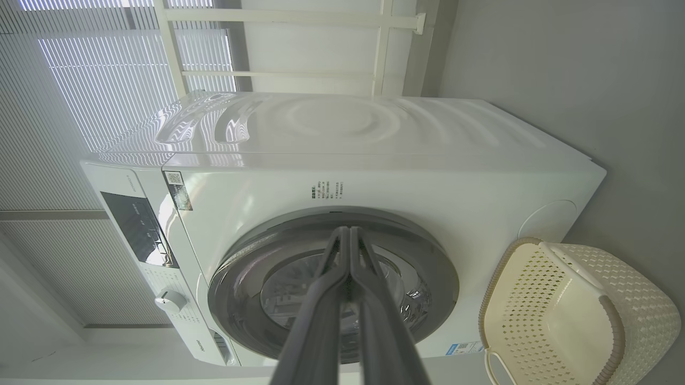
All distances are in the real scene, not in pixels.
(1) dist the spot at pixel x=176, y=87 to the spot at pixel x=250, y=151? Reply in plain English.
Solution: Close to 92.9 cm.
(2) Distance of the spot at pixel x=427, y=158 from the lens? Reply in plain English.
Solution: Its depth is about 40.0 cm.
(3) Give me the range from the camera to the spot at pixel x=444, y=121. Reply in plain English.
Solution: Its depth is about 54.8 cm.
(4) Say the depth of the spot at pixel x=176, y=87. Reply in plain English.
Solution: Estimated at 105.7 cm.
